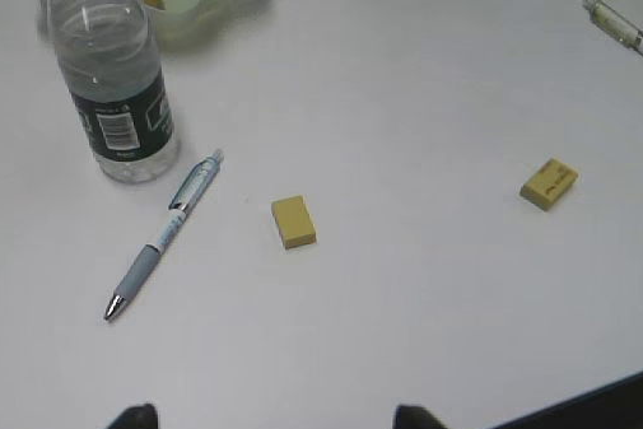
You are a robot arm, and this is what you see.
To give the grey-blue pen at (205, 171) more sideways clearance from the eraser at (554, 178), which way should the grey-blue pen at (205, 171) be slid in the image, right or left?
left
Scanning this image left to right, as in English, would you reach the grey-blue pen at (205, 171) before or after the centre?
before
If the camera had to dodge the eraser at (554, 178), which way should it dodge, right or left?
left
In a top-to-bottom list of what's in the photo, would the bottle at (101, 38) be placed ahead of the grey-blue pen at (205, 171)?
yes
